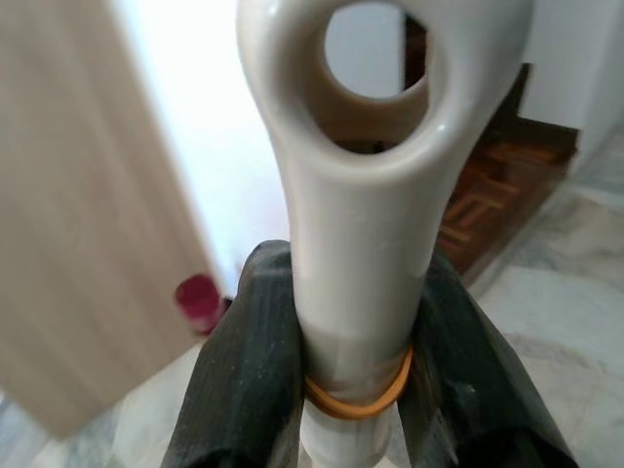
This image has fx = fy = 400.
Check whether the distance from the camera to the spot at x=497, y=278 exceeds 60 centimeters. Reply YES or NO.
YES.
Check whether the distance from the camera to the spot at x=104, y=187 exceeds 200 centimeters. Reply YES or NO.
NO.
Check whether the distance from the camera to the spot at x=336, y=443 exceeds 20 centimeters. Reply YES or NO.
NO.
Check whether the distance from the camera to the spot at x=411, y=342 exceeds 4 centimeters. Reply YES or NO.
YES.
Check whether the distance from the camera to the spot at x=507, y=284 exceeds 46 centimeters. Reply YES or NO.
YES.
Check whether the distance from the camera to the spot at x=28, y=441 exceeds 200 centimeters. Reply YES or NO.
NO.
